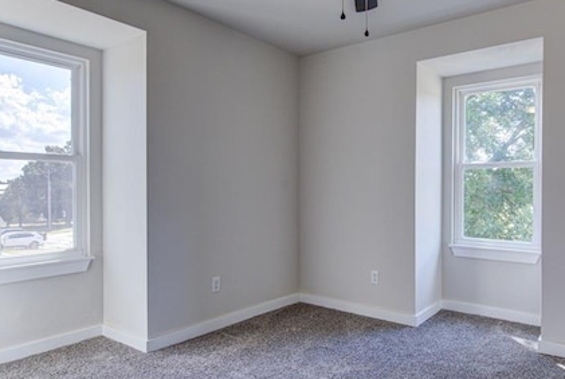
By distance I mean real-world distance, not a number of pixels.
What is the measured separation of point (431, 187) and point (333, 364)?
1851mm

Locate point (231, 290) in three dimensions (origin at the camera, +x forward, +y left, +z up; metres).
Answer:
(3.77, 0.42, -0.87)

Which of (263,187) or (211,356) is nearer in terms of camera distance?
(211,356)

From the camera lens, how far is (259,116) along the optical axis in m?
4.02

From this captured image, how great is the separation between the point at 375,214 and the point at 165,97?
1.98 metres

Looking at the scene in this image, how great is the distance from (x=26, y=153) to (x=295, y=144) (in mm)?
2255

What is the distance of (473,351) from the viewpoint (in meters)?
2.94

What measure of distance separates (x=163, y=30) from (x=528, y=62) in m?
2.91

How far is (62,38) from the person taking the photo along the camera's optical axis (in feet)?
10.9

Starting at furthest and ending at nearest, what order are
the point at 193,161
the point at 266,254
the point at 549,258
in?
the point at 266,254
the point at 193,161
the point at 549,258

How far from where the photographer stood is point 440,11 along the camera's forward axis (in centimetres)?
318

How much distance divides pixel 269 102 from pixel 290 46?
572 mm

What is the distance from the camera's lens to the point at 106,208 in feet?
11.6

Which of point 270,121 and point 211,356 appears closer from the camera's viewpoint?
point 211,356

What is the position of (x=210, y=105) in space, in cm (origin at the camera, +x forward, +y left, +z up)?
(360, 57, 67)

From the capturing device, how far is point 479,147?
3.84 m

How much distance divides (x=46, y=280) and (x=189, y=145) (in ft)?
4.52

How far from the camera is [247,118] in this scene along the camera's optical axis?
12.8ft

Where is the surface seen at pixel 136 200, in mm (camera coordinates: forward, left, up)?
(3267, 1041, -84)

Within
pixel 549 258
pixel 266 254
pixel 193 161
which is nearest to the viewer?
pixel 549 258

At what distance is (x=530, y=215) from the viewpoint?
11.6ft

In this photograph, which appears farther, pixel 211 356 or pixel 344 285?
pixel 344 285

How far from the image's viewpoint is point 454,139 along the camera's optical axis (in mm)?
3964
